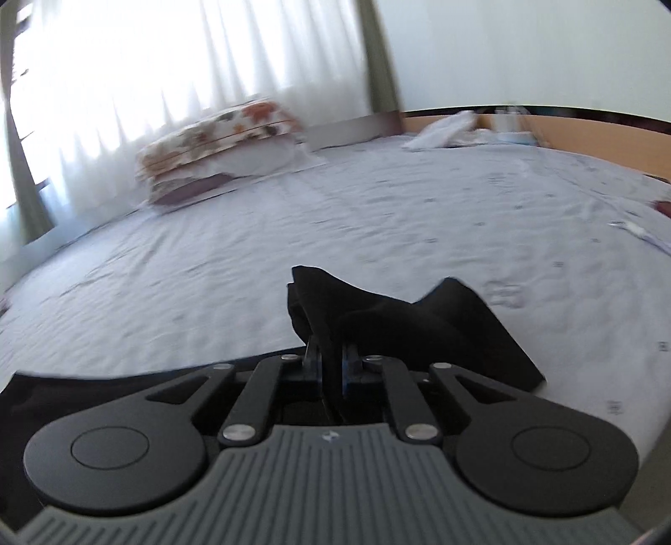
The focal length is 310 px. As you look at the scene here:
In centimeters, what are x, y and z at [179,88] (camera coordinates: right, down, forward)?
(-83.4, -96.4, 135.2)

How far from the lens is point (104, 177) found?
1.39 m

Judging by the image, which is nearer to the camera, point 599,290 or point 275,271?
point 599,290

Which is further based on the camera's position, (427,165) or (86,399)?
(427,165)

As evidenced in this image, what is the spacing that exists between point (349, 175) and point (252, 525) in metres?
0.92

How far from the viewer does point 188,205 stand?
1166 mm

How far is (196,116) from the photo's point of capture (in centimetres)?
144.8

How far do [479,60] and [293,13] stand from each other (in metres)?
1.14

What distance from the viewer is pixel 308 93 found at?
1578 mm

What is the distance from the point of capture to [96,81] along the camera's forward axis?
3.771ft

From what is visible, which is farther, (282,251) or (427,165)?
(427,165)

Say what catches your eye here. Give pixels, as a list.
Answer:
- black pants [403,326]

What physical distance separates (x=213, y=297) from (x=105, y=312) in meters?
0.23

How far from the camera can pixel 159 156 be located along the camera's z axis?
1085mm

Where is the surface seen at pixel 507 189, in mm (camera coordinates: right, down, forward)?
(315, -138, 492)

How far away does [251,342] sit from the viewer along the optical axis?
292 millimetres

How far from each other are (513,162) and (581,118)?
34.0 cm

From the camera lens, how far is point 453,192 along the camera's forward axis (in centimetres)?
55.3
